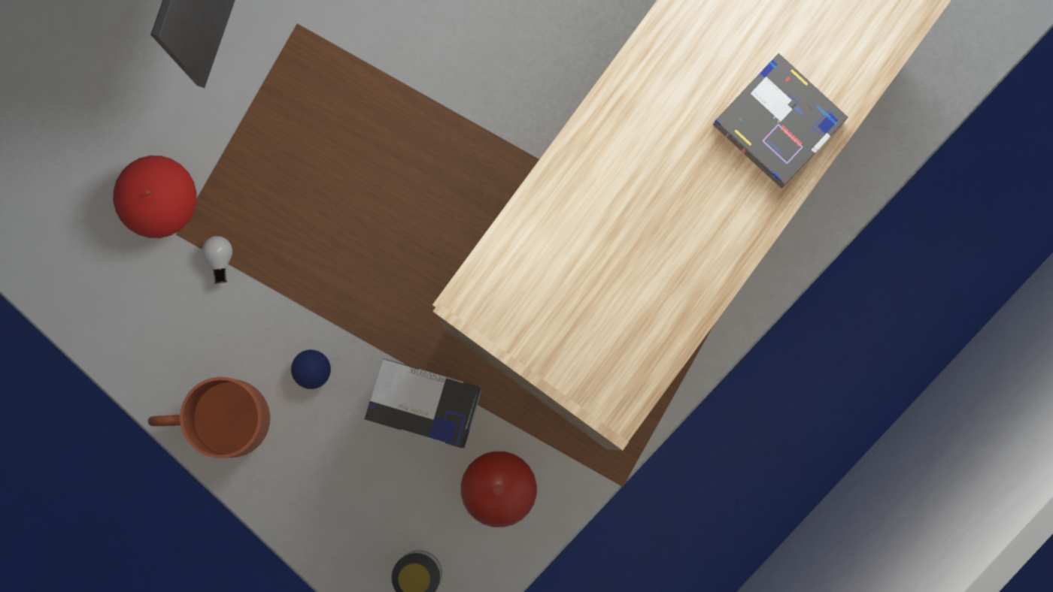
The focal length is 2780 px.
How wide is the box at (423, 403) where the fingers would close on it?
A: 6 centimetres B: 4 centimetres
A
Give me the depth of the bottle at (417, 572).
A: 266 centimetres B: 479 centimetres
A
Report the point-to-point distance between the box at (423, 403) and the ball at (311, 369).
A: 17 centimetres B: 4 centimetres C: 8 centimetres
A
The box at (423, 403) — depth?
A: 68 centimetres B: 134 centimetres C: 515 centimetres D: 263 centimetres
D
